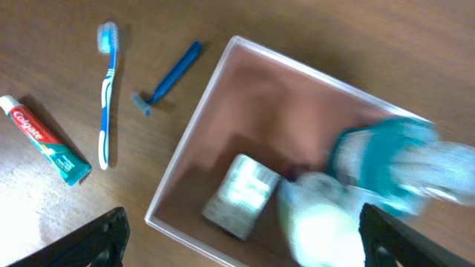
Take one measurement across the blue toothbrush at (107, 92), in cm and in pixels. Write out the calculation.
Physical span ≈ 19.2 cm
Opposite edges: (107, 22), (107, 165)
Apparent span = 165 − 22 = 143 px
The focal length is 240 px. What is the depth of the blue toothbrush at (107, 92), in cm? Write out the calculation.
Distance = focal length × physical span ÷ apparent span = 240 × 19.2 ÷ 143 = 32.2 cm
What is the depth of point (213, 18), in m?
0.325
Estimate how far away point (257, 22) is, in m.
0.322
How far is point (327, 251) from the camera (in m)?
0.179
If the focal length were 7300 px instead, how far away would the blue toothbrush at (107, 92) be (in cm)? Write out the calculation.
Distance = focal length × physical span ÷ apparent span = 7300 × 19.2 ÷ 143 = 980.1 cm
